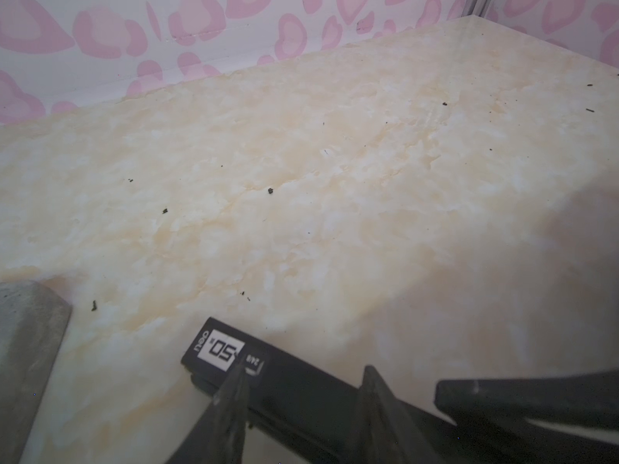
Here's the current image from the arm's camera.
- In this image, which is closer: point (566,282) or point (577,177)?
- Point (566,282)
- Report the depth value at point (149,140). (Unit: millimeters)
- 274 mm
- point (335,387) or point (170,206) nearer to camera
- Point (335,387)
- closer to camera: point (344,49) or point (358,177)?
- Point (358,177)
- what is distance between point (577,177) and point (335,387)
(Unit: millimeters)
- 300 mm
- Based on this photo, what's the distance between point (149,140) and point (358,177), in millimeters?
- 224 mm
